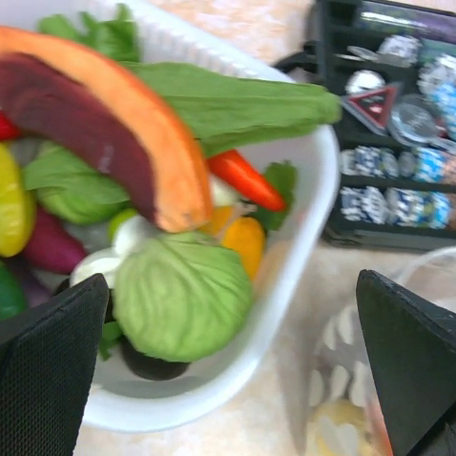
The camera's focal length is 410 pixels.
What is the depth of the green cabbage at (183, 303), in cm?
27.5
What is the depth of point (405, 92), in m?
0.481
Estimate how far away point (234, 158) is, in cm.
37.3
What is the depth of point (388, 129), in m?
0.462
